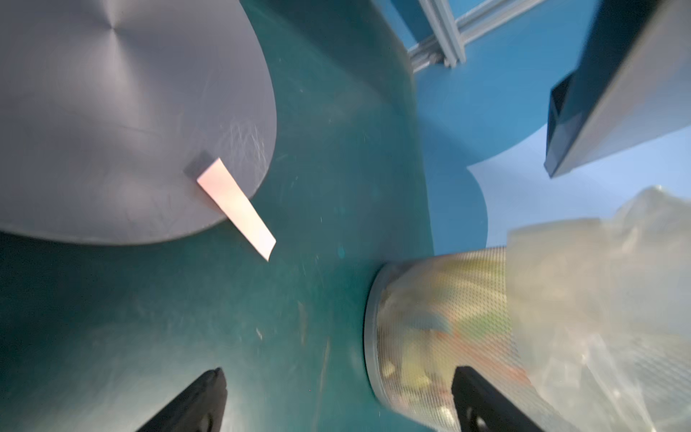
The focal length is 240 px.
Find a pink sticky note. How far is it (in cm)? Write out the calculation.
Position in the image: (235, 208)
Endpoints: (207, 169), (274, 245)
Apparent span = √((274 − 207)² + (245 − 169)²) = 101 px
True span ≈ 6.9 cm
Depth = focal length × true span / apparent span = 240 × 6.9 / 101 = 16.4 cm
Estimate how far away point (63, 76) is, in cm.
10.3
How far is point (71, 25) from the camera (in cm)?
10.7
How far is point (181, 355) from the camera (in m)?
0.14
